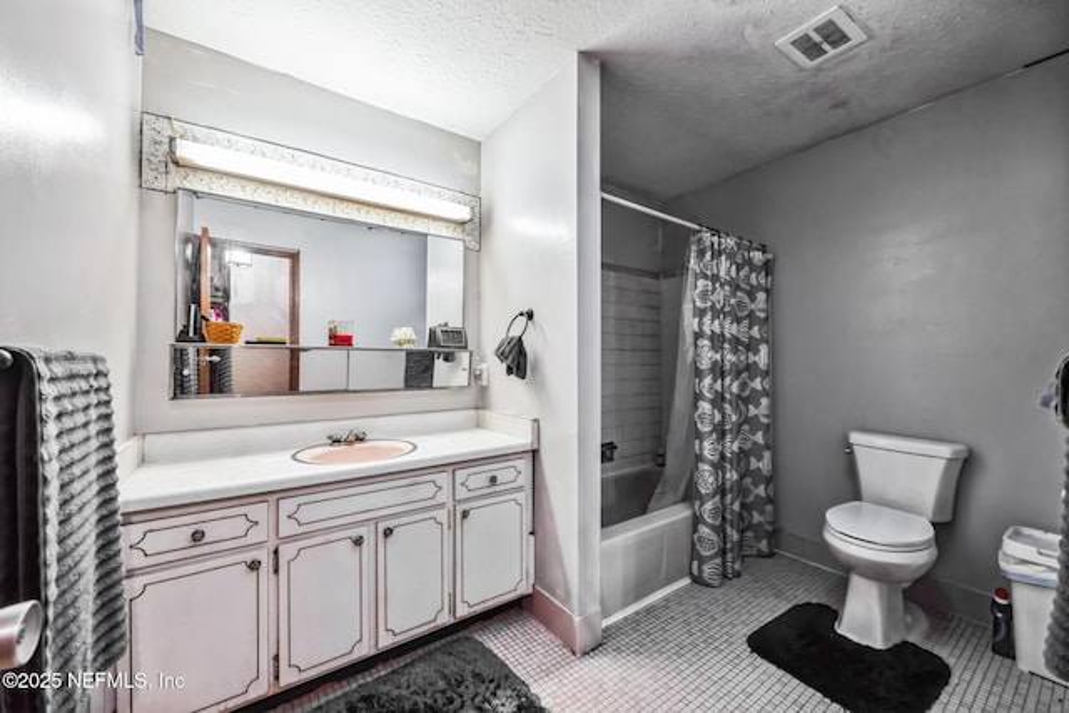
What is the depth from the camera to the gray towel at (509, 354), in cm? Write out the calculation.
Edge pixels: (517, 334), (517, 378)
Actual size across the line of sight ≈ 20.5 cm
Size in pixels = 378 - 334 = 44 px
Focal length ≈ 430 px
Depth = focal length * actual size / size in pixels = 430 * 20.5 / 44 = 200.3 cm
